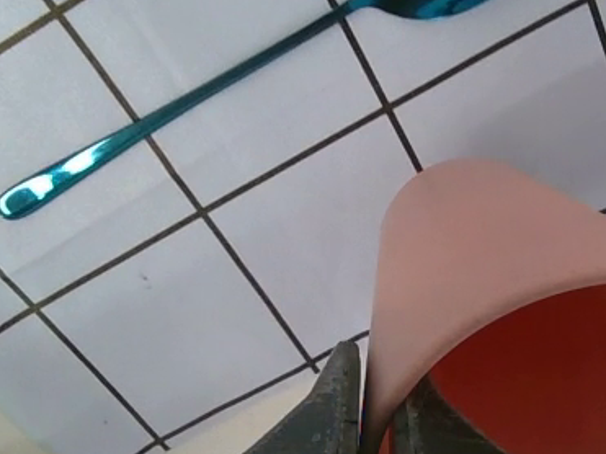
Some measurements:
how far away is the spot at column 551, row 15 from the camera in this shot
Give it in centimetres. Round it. 23 centimetres
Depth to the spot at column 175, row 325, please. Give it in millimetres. 278 millimetres
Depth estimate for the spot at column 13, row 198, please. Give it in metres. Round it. 0.25 metres
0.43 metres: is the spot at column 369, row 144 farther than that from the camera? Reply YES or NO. NO
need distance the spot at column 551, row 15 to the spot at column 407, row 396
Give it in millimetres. 179 millimetres
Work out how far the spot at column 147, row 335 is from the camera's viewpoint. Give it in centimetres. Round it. 28 centimetres
